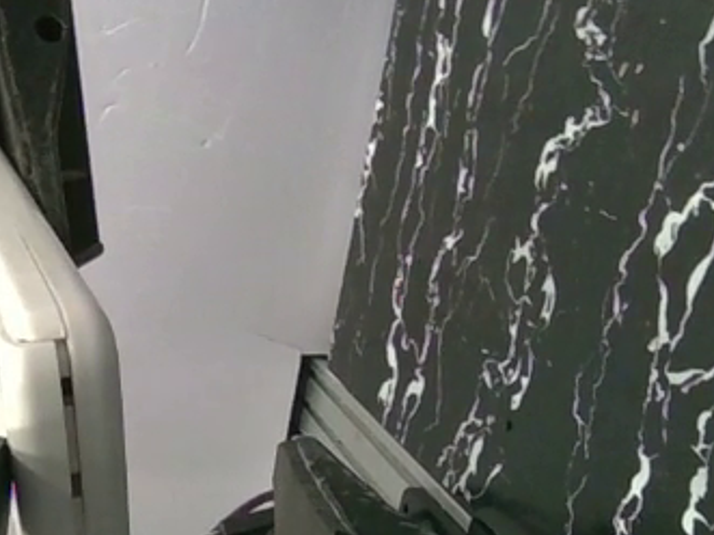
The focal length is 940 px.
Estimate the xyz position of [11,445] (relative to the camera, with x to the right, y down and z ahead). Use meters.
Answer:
(-0.053, 0.027, 0.136)

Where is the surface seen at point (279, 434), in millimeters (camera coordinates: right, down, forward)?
(-70, 149, 827)

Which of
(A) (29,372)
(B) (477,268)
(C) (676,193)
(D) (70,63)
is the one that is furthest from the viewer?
(B) (477,268)

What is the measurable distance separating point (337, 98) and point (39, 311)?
25.59 inches

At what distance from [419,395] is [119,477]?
504 mm

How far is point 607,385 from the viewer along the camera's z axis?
47.0 centimetres

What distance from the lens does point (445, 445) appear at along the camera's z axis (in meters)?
0.60

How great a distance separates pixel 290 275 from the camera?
79.2 cm

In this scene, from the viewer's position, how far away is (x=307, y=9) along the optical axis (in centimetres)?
74.4

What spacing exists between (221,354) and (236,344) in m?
0.02

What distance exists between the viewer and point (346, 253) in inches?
30.67

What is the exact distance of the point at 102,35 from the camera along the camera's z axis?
0.69 metres

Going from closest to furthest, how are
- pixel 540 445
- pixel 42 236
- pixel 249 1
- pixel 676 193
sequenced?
pixel 42 236
pixel 676 193
pixel 540 445
pixel 249 1

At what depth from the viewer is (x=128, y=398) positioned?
767 mm

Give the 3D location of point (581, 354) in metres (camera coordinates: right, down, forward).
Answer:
(0.109, 0.045, 0.491)

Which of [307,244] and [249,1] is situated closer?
[249,1]

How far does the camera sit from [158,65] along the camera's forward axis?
0.71m

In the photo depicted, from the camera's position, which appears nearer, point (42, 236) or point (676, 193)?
point (42, 236)

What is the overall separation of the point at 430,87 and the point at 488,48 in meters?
0.07

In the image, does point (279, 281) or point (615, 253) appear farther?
point (279, 281)

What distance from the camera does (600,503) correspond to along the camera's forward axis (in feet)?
1.52

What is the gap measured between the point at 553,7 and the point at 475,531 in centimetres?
29.8

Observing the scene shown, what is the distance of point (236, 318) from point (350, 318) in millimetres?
99
